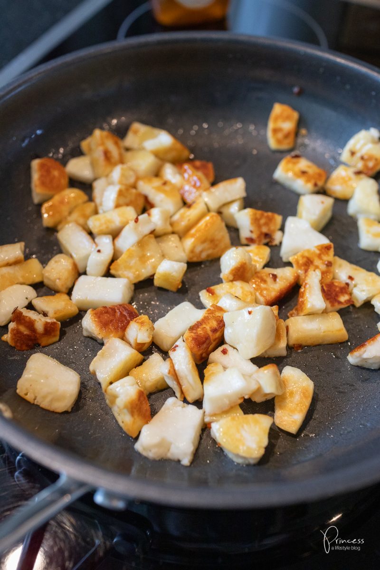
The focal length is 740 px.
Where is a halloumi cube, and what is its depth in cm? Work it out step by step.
Position in the image: (172, 432)
Endpoints: (146, 456), (202, 410)
Size in pixels = sqrt((202 - 146)**2 + (456 - 410)**2) = 72 px
Real size ~ 2.8 cm
Depth = focal length * real size / size in pixels = 740 * 2.8 / 72 = 28.8 cm
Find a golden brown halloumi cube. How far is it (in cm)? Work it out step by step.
Position in the image: (186, 371)
Endpoints: (176, 341), (195, 399)
Size in pixels = sqrt((195 - 176)**2 + (399 - 341)**2) = 61 px
Real size ~ 2.4 cm
Depth = focal length * real size / size in pixels = 740 * 2.4 / 61 = 29.1 cm
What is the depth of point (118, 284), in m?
0.325
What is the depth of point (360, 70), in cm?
38.1
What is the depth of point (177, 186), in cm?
37.1
